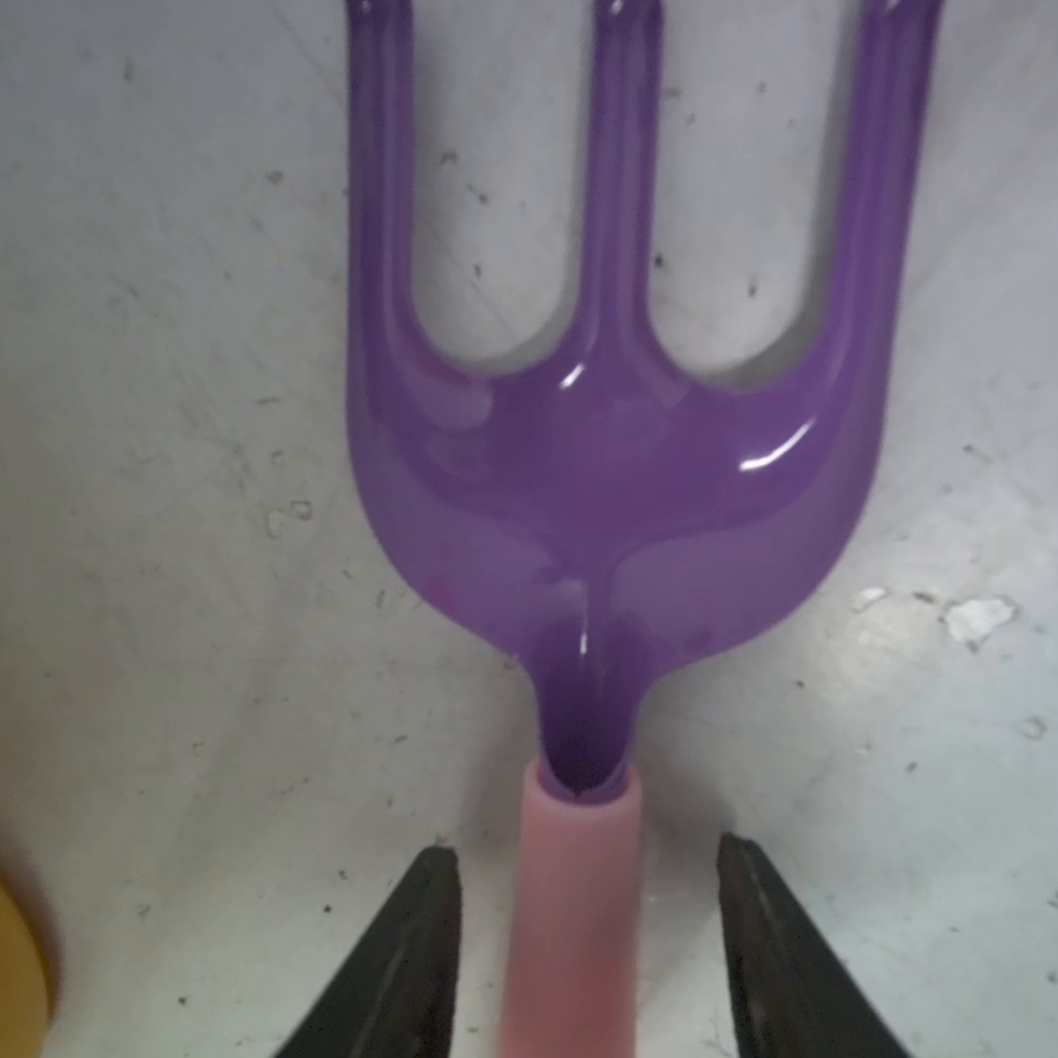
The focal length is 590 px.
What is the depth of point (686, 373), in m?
0.074
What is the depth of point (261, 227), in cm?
7.7
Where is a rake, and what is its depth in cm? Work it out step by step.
Location: (602, 477)
Opposite edges: (372, 528), (853, 528)
Apparent size = 853 − 372 = 481 px
Actual size ≈ 6.5 cm
Depth = focal length × actual size / apparent size = 590 × 6.5 / 481 = 8.0 cm
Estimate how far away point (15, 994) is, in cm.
10.4
